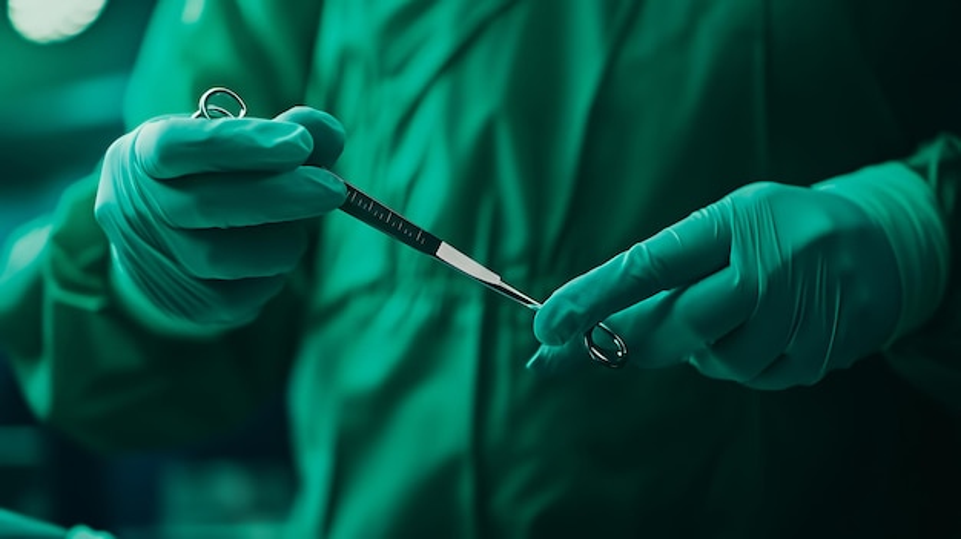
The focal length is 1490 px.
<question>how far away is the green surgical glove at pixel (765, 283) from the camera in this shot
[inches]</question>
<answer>26.8 in.</answer>
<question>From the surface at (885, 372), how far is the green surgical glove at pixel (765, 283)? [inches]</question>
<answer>6.7 in.</answer>
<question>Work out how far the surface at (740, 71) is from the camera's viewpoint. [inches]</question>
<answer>30.0 in.</answer>
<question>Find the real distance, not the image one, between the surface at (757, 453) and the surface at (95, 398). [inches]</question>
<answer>14.1 in.</answer>
